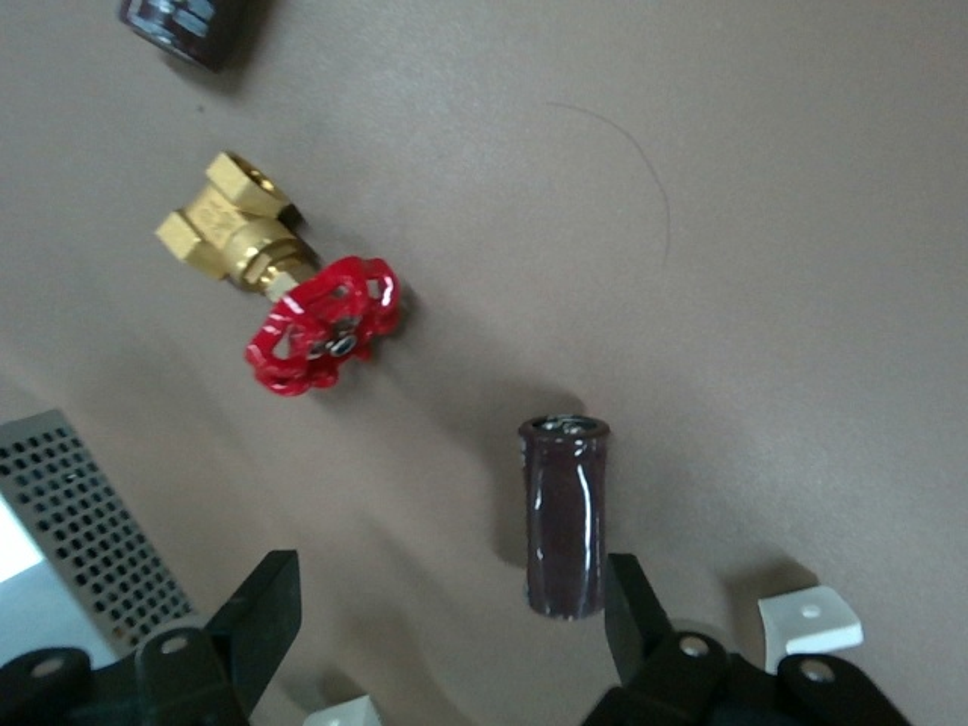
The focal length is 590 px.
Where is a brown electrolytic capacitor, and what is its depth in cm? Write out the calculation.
Location: (563, 446)
Edges: (564, 415), (564, 617)
Span in pixels = 617 - 415 = 202 px
Physical span ≈ 6.6 cm
Depth = focal length × physical span / span in pixels = 590 × 6.6 / 202 = 19.3 cm
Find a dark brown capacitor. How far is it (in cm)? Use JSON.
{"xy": [197, 31], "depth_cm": 16.8}
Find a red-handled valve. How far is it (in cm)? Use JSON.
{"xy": [321, 325], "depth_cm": 15.9}
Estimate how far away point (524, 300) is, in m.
0.200
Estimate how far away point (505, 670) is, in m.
0.223
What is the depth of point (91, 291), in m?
0.205
